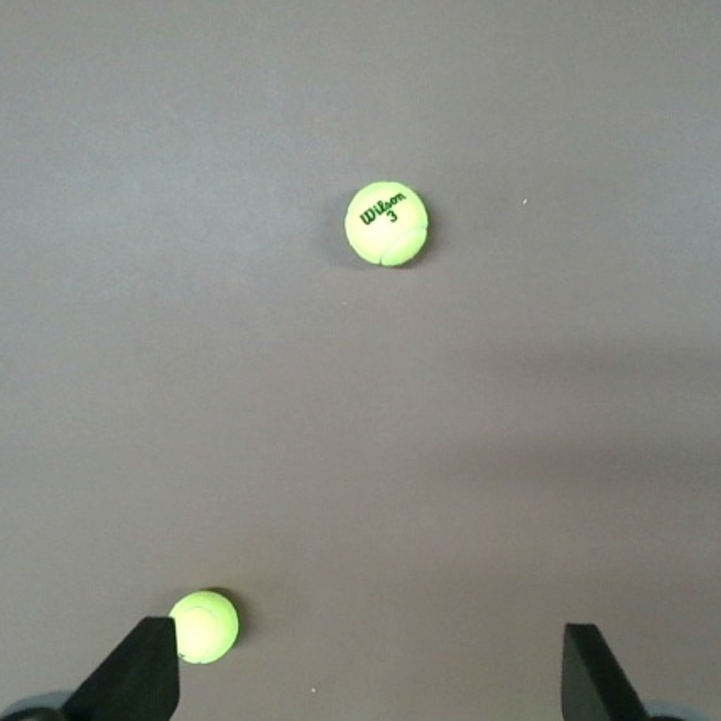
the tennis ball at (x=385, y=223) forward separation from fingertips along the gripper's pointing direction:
37.4 cm
